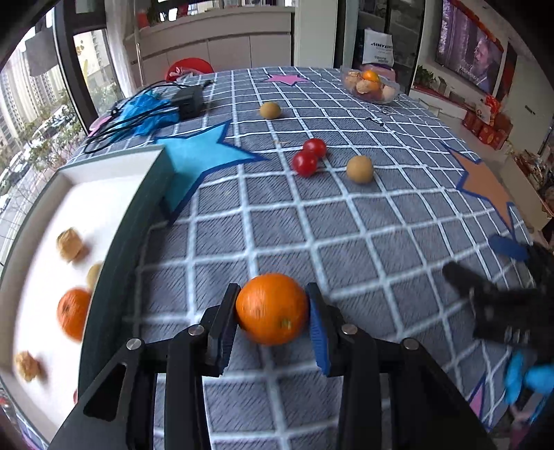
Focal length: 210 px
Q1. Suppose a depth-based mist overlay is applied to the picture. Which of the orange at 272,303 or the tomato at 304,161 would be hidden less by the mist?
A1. the orange

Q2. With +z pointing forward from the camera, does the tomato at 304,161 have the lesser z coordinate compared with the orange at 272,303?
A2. no

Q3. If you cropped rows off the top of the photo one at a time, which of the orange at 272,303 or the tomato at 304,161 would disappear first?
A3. the tomato

